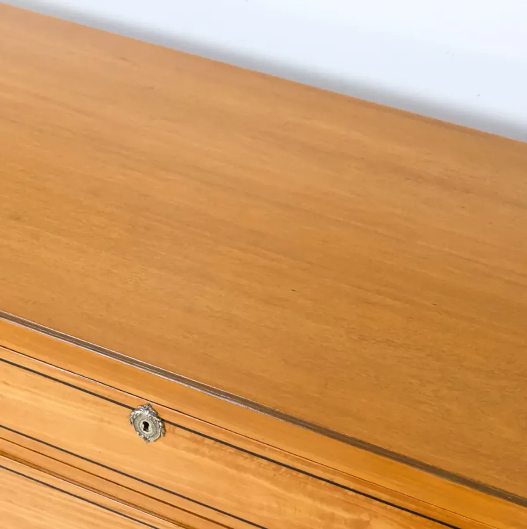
Does the silver hardware at (146, 423) fit in 1.1 inches of space side to side?
No
